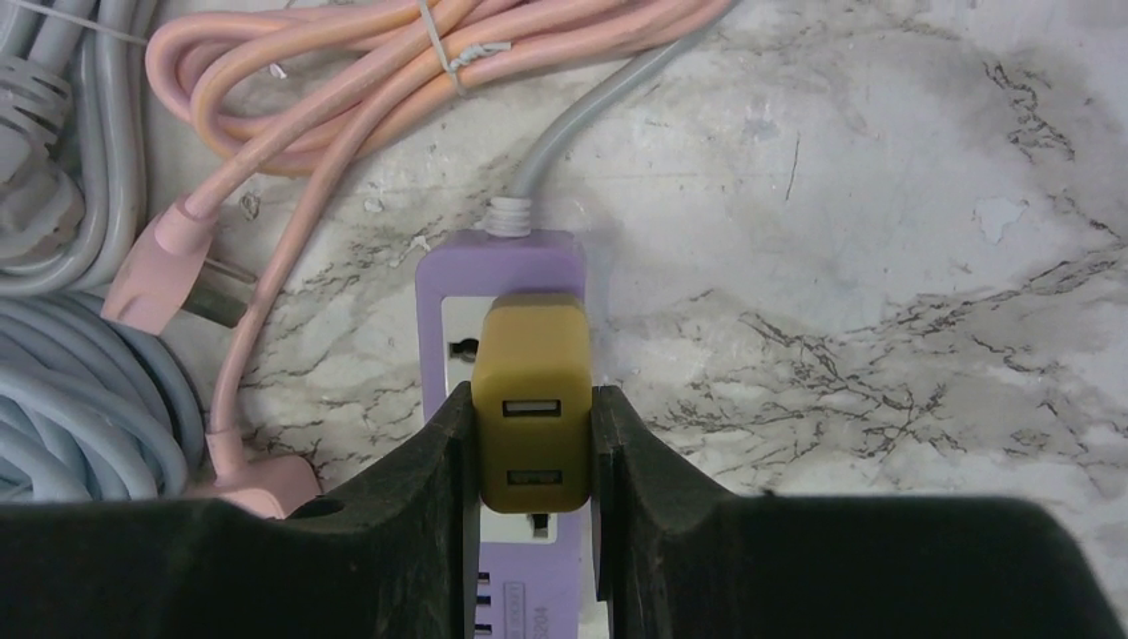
Depth to the yellow adapter, please. (Unit: cm) Round it.
About 12 cm.
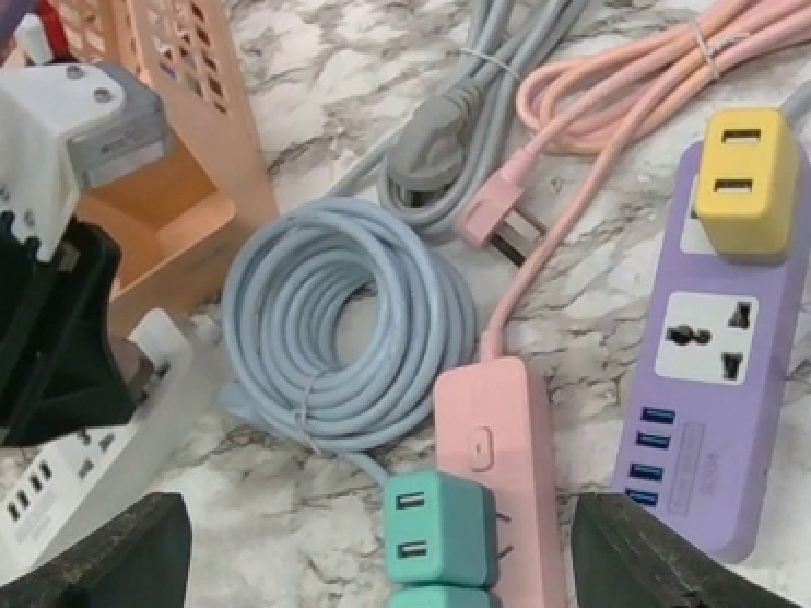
Depth to the white power strip at (88, 477), please. (Unit: cm) Round it.
About 50 cm.
